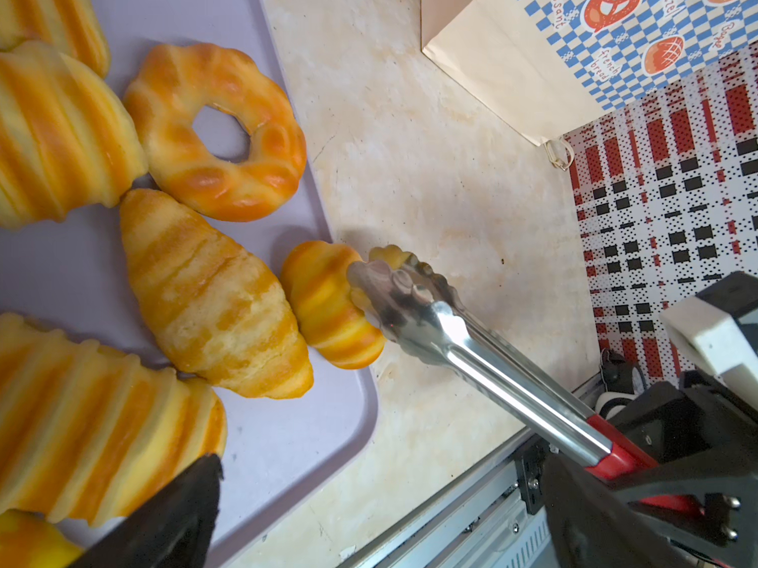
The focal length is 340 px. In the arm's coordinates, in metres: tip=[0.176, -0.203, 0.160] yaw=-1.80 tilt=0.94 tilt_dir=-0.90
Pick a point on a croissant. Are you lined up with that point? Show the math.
Croissant: pixel (33, 420)
Where the gripper would land, going straight down: (234, 424)
Offset right in the picture ≈ -0.077 m
Offset up in the picture ≈ 0.011 m
Picture right, in the arm's axes = (cos(yaw), sin(yaw)) = (cos(-1.80), sin(-1.80)) = (-0.227, -0.974)
Picture up, in the arm's axes = (-sin(yaw), cos(yaw)) = (0.974, -0.227)
Move = offset right * picture right + offset up * picture up = -0.077 * (-0.227, -0.974) + 0.011 * (0.974, -0.227) = (0.028, 0.073) m
Goal = tip + move = (0.176, -0.203) + (0.028, 0.073) = (0.204, -0.130) m
Distance to move = sqrt(0.028^2 + 0.073^2) = 0.078 m
Lined up (within 0.02 m)? 0.078 >= 0.02, so no
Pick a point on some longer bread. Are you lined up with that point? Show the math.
Longer bread: pixel (16, 145)
Where the gripper would land, going straight down: (234, 424)
Offset right in the picture ≈ -0.095 m
Offset up in the picture ≈ 0.105 m
Picture right, in the arm's axes = (cos(yaw), sin(yaw)) = (cos(-1.80), sin(-1.80)) = (-0.227, -0.974)
Picture up, in the arm's axes = (-sin(yaw), cos(yaw)) = (0.974, -0.227)
Move = offset right * picture right + offset up * picture up = -0.095 * (-0.227, -0.974) + 0.105 * (0.974, -0.227) = (0.124, 0.069) m
Goal = tip + move = (0.176, -0.203) + (0.124, 0.069) = (0.300, -0.134) m
Distance to move = sqrt(0.124^2 + 0.069^2) = 0.142 m
Lined up (within 0.02 m)? 0.142 >= 0.02, so no
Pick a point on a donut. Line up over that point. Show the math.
Donut: pixel (198, 76)
Where the gripper would land, going straight down: (234, 424)
Offset right in the picture ≈ -0.037 m
Offset up in the picture ≈ 0.183 m
Picture right, in the arm's axes = (cos(yaw), sin(yaw)) = (cos(-1.80), sin(-1.80)) = (-0.227, -0.974)
Picture up, in the arm's axes = (-sin(yaw), cos(yaw)) = (0.974, -0.227)
Move = offset right * picture right + offset up * picture up = -0.037 * (-0.227, -0.974) + 0.183 * (0.974, -0.227) = (0.187, -0.006) m
Goal = tip + move = (0.176, -0.203) + (0.187, -0.006) = (0.363, -0.209) m
Distance to move = sqrt(0.187^2 + (-0.006)^2) = 0.187 m
Lined up to begin with (within 0.02 m)? 0.187 >= 0.02, so no
